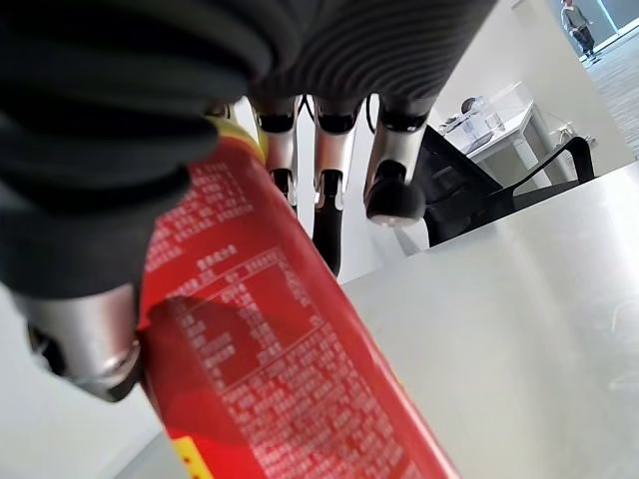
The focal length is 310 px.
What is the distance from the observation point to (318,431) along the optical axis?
2.99 inches

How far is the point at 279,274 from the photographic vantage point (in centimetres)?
8.5

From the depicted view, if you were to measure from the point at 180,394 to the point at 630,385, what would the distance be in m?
0.330

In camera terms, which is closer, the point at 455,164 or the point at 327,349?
the point at 327,349

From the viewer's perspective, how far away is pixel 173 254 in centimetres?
8.1

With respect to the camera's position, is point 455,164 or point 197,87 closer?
point 197,87

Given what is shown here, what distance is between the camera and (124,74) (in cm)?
4.2

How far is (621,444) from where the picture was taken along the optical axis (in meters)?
0.211

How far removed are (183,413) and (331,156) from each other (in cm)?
12.3

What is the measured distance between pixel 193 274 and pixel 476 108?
2.019m

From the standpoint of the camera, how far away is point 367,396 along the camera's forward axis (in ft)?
0.265

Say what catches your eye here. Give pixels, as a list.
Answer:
- can (271,349)

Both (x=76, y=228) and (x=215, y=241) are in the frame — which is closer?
(x=76, y=228)

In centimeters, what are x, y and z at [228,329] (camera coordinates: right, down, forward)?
(-1.9, 1.9, 7.8)

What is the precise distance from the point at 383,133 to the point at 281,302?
7.6 cm

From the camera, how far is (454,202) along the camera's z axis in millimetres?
1135

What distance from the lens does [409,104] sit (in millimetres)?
98

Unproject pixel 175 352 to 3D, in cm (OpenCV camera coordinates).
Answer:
(-3.1, 2.4, 7.6)
